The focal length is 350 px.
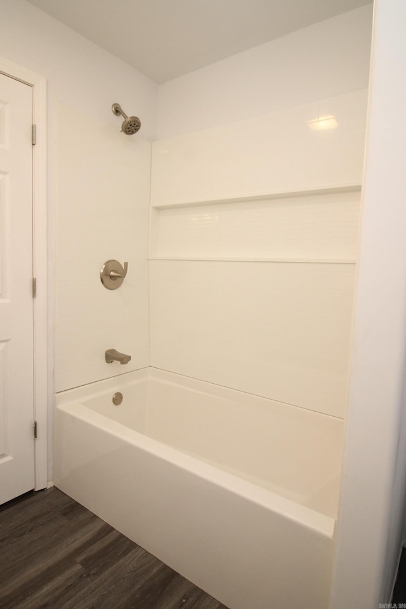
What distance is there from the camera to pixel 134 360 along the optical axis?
239 centimetres

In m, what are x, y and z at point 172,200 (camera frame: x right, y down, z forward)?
(-0.21, -0.70, 2.31)

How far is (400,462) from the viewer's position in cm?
102

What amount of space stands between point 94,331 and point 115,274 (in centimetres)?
38

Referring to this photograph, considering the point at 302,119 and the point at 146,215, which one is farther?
the point at 146,215

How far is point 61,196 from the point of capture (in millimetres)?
1897

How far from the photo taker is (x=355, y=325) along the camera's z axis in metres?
0.89

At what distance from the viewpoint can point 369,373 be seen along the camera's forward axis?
2.87ft

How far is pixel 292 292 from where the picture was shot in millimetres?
1870

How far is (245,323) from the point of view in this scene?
2.06m

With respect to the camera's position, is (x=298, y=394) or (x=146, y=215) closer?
(x=298, y=394)

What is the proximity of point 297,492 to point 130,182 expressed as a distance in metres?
2.07

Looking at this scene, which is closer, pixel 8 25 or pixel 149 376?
pixel 8 25

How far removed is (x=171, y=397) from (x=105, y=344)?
57 cm

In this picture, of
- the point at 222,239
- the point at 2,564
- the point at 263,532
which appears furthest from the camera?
the point at 222,239

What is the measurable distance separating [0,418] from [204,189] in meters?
1.71

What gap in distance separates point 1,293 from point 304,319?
1549 mm

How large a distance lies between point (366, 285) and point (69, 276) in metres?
1.62

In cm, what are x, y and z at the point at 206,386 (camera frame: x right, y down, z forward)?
(2, 52, 221)

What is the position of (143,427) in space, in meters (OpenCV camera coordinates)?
(-0.41, 0.83, 2.35)

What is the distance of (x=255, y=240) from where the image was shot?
2031 mm

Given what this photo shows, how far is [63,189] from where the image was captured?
1.91 metres

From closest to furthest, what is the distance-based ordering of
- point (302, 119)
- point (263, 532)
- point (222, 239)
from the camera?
point (263, 532) → point (302, 119) → point (222, 239)
